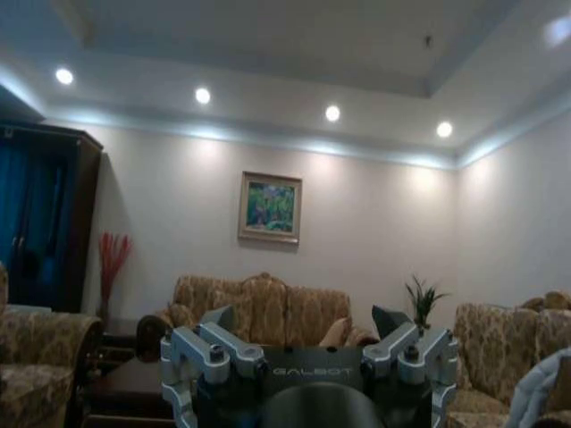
closer one? the spot at pixel (247, 80) / the spot at pixel (210, 191)
1. the spot at pixel (210, 191)
2. the spot at pixel (247, 80)
Answer: 2. the spot at pixel (247, 80)
What's the distance to the spot at pixel (142, 406) from the camera position?
1. 0.77 m
2. 1.49 m
Answer: 2. 1.49 m
What's the distance to the spot at pixel (549, 25) from the camera position?
1. 1.19 m
2. 4.02 m
3. 0.65 m
4. 2.18 m
Answer: 4. 2.18 m
dist the spot at pixel (173, 254) to the spot at pixel (210, 191)?
1. 0.74 m
2. 1.35 m
Answer: 1. 0.74 m
The spot at pixel (142, 406) and the spot at pixel (112, 40): distance?
1. 0.86 m
2. 1.50 m
3. 2.60 m
Answer: 3. 2.60 m
Please report the distance between the lens and the spot at pixel (112, 40).
1. 2.84 m
2. 1.36 m
3. 5.93 m
Answer: 1. 2.84 m
Does the camera see the spot at pixel (173, 254) at a greater distance than the spot at pixel (390, 18)?
1. Yes
2. No
Answer: 1. Yes
